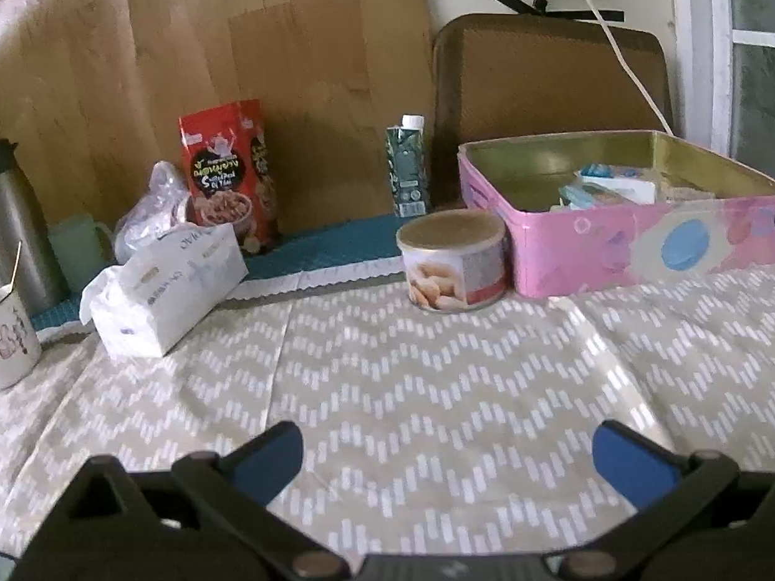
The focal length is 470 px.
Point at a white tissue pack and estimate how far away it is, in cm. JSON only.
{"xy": [163, 287], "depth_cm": 32.9}
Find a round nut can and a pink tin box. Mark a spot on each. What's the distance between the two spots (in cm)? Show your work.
Round nut can: at (452, 268), depth ≈ 32.3 cm
Pink tin box: at (624, 249), depth ≈ 33.6 cm
Difference in the image plane ≈ 13.2 cm
Depth difference = 33.6 − 32.3 = 1.3 cm
Total distance = √(difference in the image plane² + depth difference²) = √(13.2² + 1.3²) = 13.3 cm
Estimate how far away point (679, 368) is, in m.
0.264
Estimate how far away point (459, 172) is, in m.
0.554
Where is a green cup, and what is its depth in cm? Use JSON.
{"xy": [78, 255], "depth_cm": 48.2}
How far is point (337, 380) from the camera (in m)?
0.285
